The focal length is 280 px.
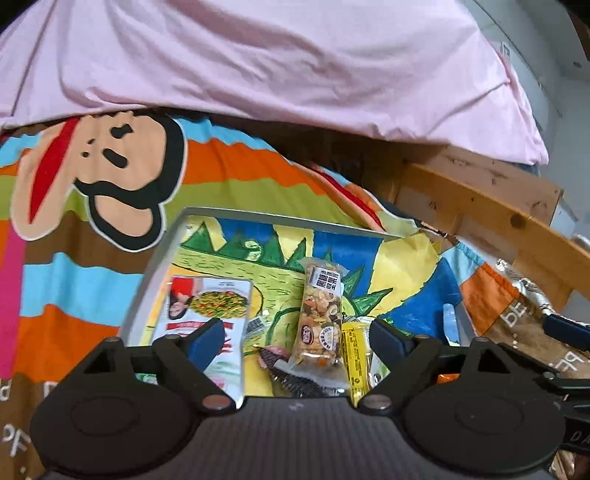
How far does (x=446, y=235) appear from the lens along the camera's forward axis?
0.39m

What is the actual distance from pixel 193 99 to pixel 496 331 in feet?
1.93

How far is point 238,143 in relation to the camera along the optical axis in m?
0.42

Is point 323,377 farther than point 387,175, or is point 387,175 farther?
point 387,175

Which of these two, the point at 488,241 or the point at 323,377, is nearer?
the point at 323,377

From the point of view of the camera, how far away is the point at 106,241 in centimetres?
25.9

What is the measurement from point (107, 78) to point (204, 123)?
0.24 metres

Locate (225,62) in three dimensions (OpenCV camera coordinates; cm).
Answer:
(-13.2, -35.5, 39.7)

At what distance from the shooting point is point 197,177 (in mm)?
368

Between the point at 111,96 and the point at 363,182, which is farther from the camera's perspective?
the point at 363,182

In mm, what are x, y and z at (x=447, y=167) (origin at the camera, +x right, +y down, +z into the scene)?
(309, -184, 482)

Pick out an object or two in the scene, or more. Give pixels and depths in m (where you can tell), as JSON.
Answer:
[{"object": "white noodle packet", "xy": [207, 306], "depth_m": 0.256}, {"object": "monkey-print blanket", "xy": [110, 192], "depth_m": 0.290}, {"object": "pink sheet", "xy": [257, 59], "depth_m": 0.399}, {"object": "grey tray", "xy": [155, 281], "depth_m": 0.263}, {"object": "yellow packet", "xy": [355, 354], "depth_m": 0.232}, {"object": "clear nut bar", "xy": [319, 321]}]

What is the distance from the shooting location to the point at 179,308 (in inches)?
10.04

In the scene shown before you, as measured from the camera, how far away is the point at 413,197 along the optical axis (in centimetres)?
55.9

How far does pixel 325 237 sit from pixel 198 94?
0.34 metres

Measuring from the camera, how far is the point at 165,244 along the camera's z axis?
289 millimetres

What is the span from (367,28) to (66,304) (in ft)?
2.09

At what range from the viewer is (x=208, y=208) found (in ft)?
1.10
